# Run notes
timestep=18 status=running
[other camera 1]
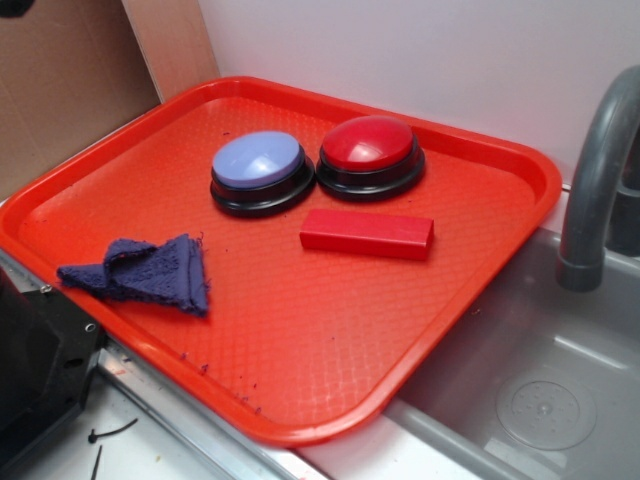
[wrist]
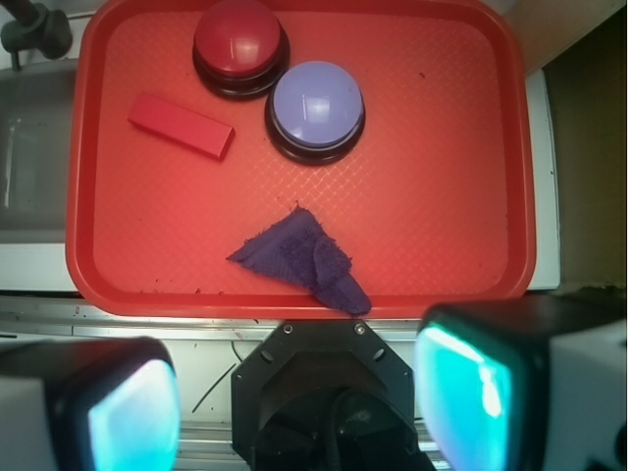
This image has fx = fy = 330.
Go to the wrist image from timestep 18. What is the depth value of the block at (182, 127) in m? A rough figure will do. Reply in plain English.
From the lens, the block at (182, 127) is about 0.27 m away.

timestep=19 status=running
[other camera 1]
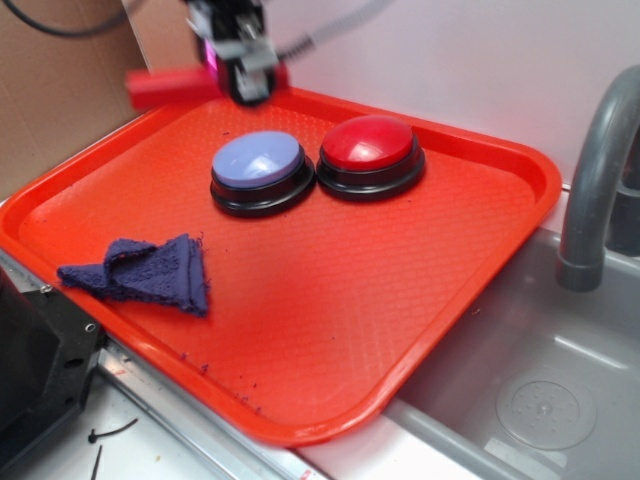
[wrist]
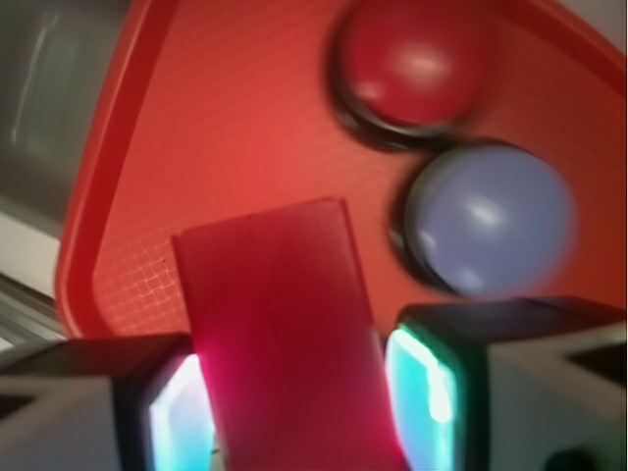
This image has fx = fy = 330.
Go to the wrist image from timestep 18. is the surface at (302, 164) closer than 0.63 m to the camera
yep

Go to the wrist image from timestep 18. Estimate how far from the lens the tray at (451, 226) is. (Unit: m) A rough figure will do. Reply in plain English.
The tray at (451, 226) lies at roughly 0.28 m from the camera.

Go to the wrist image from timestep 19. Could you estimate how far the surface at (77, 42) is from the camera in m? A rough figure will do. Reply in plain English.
From the lens, the surface at (77, 42) is about 0.20 m away.

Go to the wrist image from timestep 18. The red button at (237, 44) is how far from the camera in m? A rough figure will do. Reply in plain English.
The red button at (237, 44) appears at a camera distance of 0.25 m.

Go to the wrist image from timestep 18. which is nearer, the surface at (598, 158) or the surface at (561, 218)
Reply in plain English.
For the surface at (598, 158) versus the surface at (561, 218), closer to the camera is the surface at (598, 158).

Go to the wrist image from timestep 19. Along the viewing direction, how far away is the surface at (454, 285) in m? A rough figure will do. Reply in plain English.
In camera coordinates, the surface at (454, 285) has a depth of 0.15 m.

